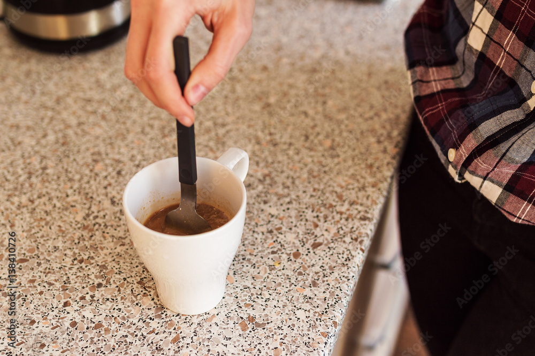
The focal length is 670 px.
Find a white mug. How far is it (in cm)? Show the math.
Position in the image: (196, 253)
Edges: (180, 312), (198, 157)
Size in pixels = √((198 − 180)² + (312 − 157)²) = 156 px
Physical size ≈ 11.4 cm
Distance from the camera = focal length × physical size ÷ size in pixels = 670 × 11.4 ÷ 156 = 49.0 cm
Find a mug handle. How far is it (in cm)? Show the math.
Position in the image: (236, 161)
Edges: (226, 151), (246, 174)
Size in pixels = √((246 − 226)² + (174 − 151)²) = 30 px
Physical size ≈ 2.4 cm
Distance from the camera = focal length × physical size ÷ size in pixels = 670 × 2.4 ÷ 30 = 53.6 cm
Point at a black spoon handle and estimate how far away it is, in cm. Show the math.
Position in the image: (181, 129)
Edges: (180, 36), (188, 183)
Size in pixels = √((188 − 180)² + (183 − 36)²) = 147 px
Physical size ≈ 10.0 cm
Distance from the camera = focal length × physical size ÷ size in pixels = 670 × 10.0 ÷ 147 = 45.6 cm
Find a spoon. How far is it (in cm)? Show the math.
Position in the image: (185, 154)
Edges: (181, 36), (189, 233)
Size in pixels = √((189 − 181)² + (233 − 36)²) = 197 px
Physical size ≈ 14.0 cm
Distance from the camera = focal length × physical size ÷ size in pixels = 670 × 14.0 ÷ 197 = 47.6 cm
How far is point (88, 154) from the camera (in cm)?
65.1
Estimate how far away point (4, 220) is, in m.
0.576
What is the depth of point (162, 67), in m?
0.440
